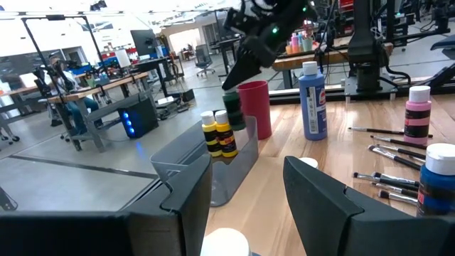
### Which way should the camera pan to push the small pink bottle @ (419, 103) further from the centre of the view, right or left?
left

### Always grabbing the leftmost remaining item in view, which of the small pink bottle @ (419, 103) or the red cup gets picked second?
the small pink bottle

